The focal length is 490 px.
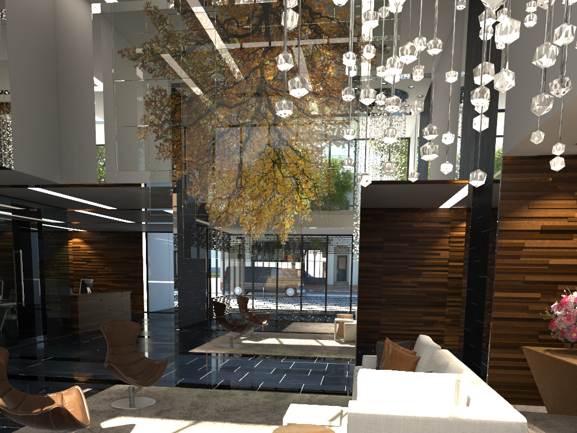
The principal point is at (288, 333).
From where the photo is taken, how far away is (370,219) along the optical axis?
9.78 meters

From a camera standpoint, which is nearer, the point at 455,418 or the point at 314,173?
the point at 455,418

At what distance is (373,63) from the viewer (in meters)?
5.84

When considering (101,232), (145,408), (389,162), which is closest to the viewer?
(389,162)

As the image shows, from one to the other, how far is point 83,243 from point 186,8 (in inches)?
487

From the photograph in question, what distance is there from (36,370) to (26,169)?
285cm

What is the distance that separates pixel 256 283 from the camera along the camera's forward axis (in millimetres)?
7306

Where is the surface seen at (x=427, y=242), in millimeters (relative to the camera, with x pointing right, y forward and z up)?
(2779, 9681, 1815)

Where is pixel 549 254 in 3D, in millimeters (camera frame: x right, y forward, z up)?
(2893, 5382, 872)

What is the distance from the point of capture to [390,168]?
143 centimetres

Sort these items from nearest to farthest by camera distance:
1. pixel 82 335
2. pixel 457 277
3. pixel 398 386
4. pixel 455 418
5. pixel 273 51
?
pixel 455 418 → pixel 398 386 → pixel 273 51 → pixel 457 277 → pixel 82 335

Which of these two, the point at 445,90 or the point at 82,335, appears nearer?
the point at 445,90

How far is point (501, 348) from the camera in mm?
5599

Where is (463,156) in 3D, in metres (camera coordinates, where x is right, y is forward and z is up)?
(2.40, 6.68, 2.43)

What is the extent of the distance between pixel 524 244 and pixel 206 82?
4333 millimetres

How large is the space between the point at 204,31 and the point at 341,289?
12.4 ft

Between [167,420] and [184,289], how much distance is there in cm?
308

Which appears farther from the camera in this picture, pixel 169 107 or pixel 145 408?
pixel 169 107

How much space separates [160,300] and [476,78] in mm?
16795

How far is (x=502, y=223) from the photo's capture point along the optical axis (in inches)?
214

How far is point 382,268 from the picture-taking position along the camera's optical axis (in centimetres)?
987

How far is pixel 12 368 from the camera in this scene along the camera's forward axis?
7.30 meters

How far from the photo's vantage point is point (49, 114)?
721 centimetres
